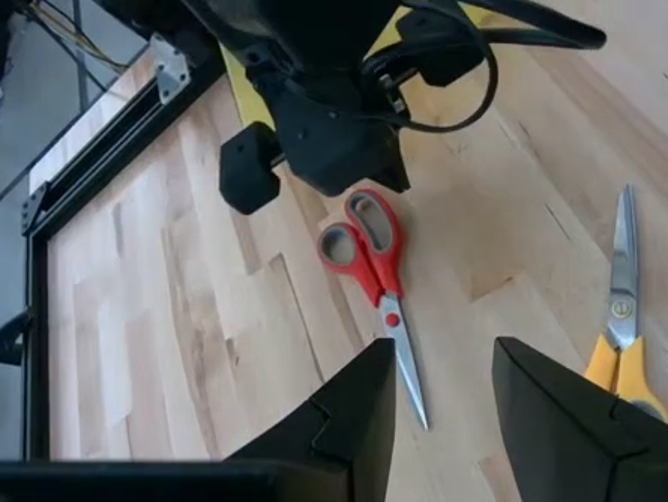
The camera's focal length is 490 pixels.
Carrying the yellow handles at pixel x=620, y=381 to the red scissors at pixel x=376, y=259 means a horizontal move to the left in the frame.
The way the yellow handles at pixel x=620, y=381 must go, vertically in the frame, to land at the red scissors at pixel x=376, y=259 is up.
